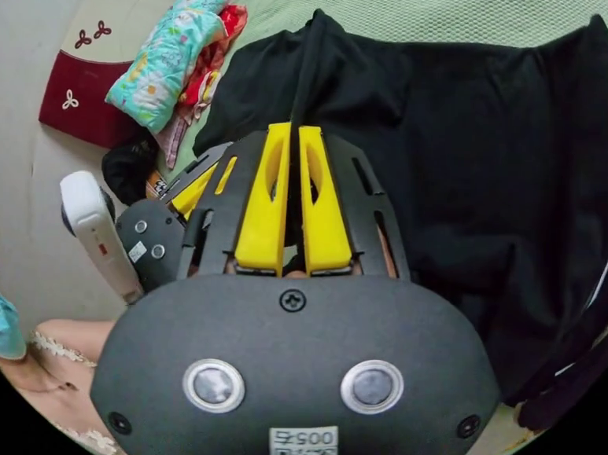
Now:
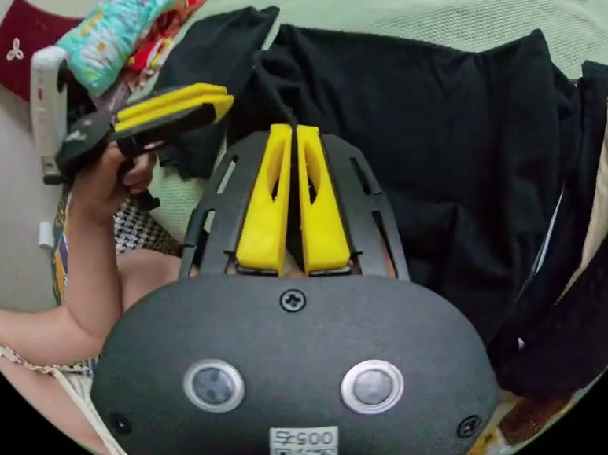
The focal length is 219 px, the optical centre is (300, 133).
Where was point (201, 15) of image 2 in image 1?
[241, 43]
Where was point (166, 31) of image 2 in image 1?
[211, 64]
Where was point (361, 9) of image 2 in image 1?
[400, 13]
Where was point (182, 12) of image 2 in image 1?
[223, 43]
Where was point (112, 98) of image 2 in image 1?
[171, 133]
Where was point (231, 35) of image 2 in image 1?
[272, 63]
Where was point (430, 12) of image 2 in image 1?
[476, 4]
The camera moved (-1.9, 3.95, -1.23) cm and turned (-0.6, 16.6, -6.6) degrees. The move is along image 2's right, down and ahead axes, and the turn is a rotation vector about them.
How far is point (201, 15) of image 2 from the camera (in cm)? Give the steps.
Match in image 1: (241, 43)
Lens distortion: too large to triangulate
Depth by eye ≈ 54.3 cm
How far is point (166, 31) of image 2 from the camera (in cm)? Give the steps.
Match in image 1: (211, 64)
Lens distortion: too large to triangulate
Depth by eye ≈ 55.5 cm
